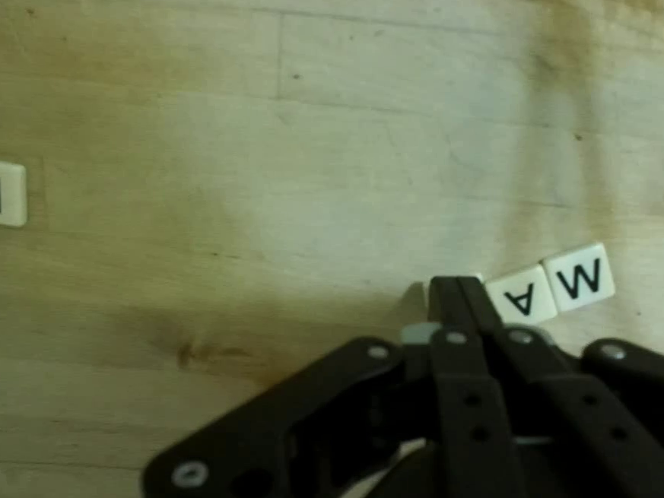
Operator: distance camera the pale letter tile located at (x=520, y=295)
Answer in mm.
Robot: About 179 mm.
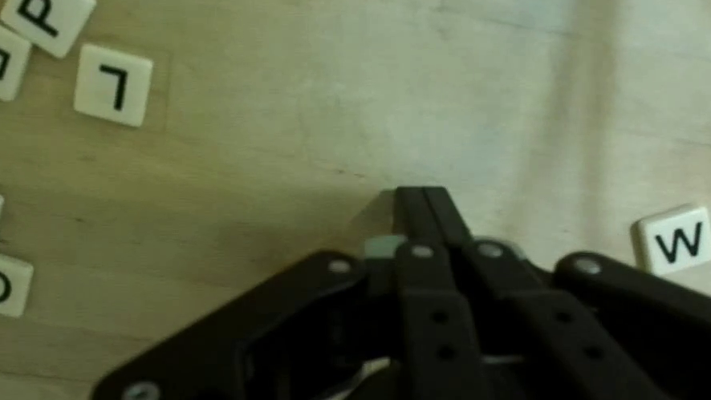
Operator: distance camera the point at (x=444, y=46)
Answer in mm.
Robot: About 160 mm.
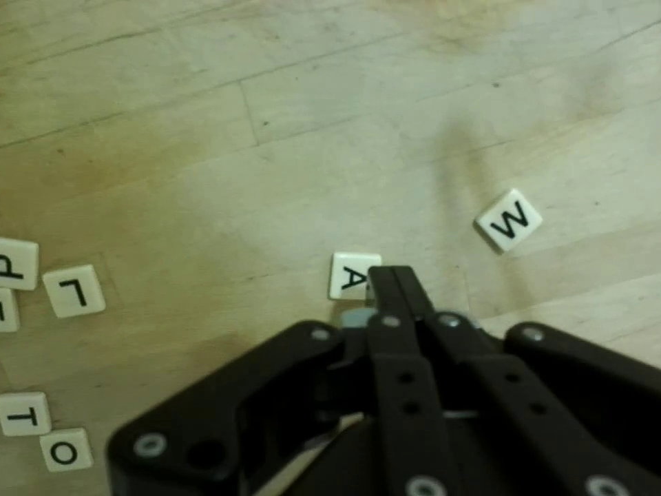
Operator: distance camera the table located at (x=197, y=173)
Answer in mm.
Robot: About 184 mm.
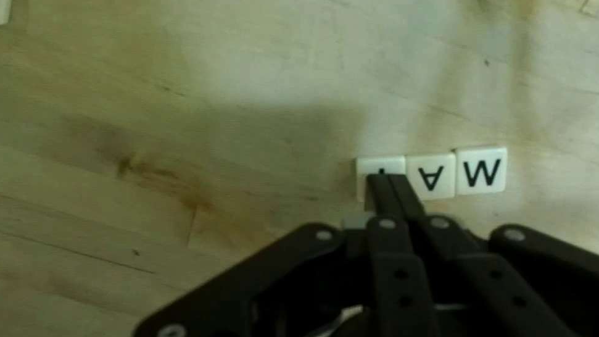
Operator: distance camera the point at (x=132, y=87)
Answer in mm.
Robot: About 168 mm.
